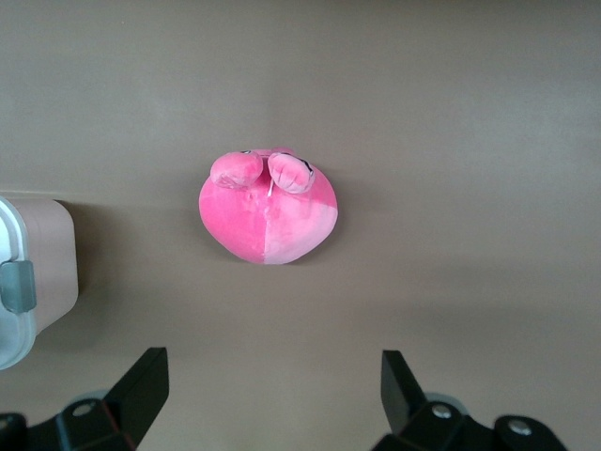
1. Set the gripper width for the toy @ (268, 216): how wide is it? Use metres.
0.187 m
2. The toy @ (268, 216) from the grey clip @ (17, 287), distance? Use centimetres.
31.5 cm
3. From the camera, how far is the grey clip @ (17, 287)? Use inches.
17.1 in
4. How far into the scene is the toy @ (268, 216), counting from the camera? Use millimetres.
434 mm
